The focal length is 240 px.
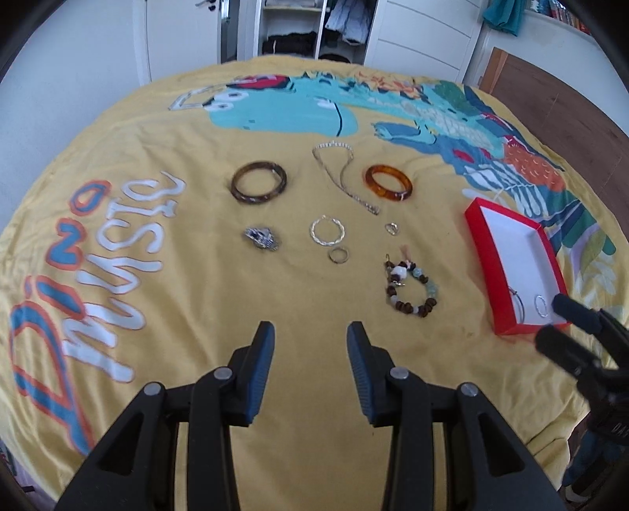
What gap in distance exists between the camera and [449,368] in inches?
7.64

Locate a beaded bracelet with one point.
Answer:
[411,286]

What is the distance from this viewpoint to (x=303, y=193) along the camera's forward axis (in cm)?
30.1

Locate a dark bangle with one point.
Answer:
[258, 182]

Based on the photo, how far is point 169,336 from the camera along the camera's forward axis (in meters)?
0.176

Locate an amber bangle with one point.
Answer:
[388, 183]

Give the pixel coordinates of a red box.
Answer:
[515,267]

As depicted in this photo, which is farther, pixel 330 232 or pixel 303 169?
pixel 303 169

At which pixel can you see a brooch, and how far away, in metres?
[260, 239], 0.253 metres

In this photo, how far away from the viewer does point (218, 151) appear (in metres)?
0.333

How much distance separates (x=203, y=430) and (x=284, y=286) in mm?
177

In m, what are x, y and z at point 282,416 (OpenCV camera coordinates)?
(-0.022, 0.115, 0.158)

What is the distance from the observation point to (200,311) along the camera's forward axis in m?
0.196

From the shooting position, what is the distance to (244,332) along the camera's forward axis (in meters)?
0.193

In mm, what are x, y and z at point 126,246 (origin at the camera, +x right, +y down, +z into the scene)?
(-211, -21, 216)

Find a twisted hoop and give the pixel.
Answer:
(327, 230)

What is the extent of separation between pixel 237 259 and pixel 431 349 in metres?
0.212

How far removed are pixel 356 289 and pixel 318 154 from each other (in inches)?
9.08

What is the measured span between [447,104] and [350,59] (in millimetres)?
1119

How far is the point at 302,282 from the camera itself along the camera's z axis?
0.756 feet

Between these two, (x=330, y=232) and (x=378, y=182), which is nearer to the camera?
(x=330, y=232)

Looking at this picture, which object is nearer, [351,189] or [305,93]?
[351,189]

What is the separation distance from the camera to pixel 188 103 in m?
0.454
